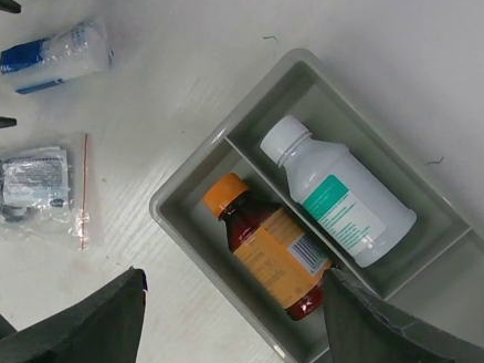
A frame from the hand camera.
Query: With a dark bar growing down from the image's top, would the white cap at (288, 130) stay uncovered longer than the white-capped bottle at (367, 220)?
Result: no
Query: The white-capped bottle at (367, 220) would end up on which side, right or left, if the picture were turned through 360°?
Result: right
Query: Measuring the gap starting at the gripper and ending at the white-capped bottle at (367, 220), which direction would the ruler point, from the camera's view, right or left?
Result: right
